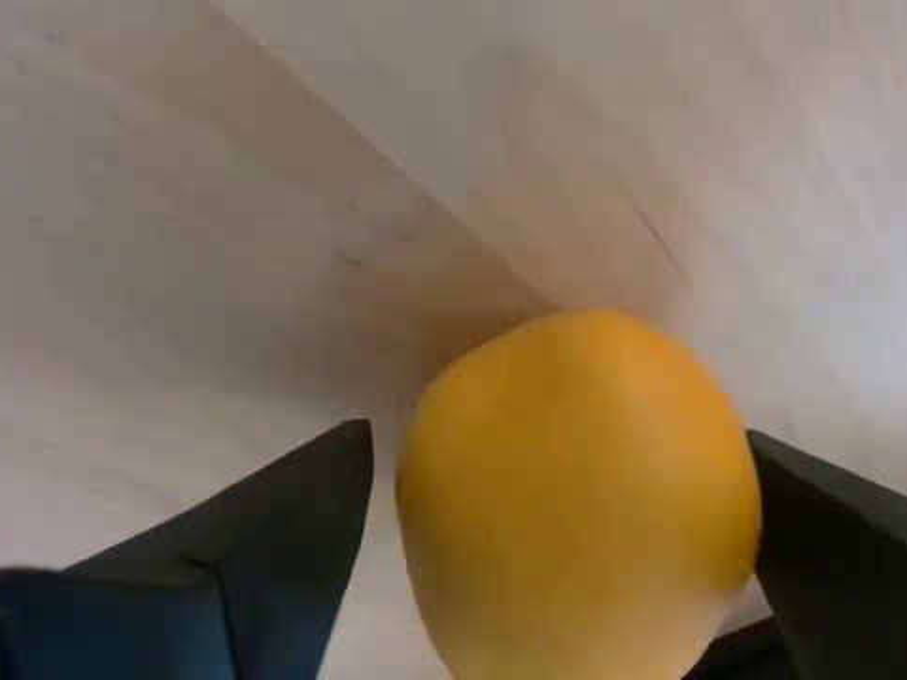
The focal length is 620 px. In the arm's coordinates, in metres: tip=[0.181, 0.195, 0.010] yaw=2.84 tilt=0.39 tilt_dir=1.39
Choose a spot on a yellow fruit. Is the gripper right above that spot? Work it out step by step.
Yellow fruit: at (579, 501)
Spot straight below the gripper: (559, 449)
Gap right in the image ≈ -0.001 m
Gap up in the image ≈ 0.021 m, ignoring height (the point only appears below the landing spot because of the viewpoint)
Image right, in the arm's axes = (cos(yaw), sin(yaw)) = (cos(2.84), sin(2.84)) = (-0.955, 0.297)
Image up, in the arm's axes = (-sin(yaw), cos(yaw)) = (-0.297, -0.955)
Move = gap right × image right + gap up × image up = -0.001 × (-0.955, 0.297) + 0.021 × (-0.297, -0.955) = (-0.005, -0.020) m
Target = tip + move = (0.181, 0.195) + (-0.005, -0.020) = (0.176, 0.175) m
Distance to move = √((-0.005)² + (-0.020)²) = 0.021 m
Lined up (within 0.02 m)? 0.021 ≥ 0.02, so no
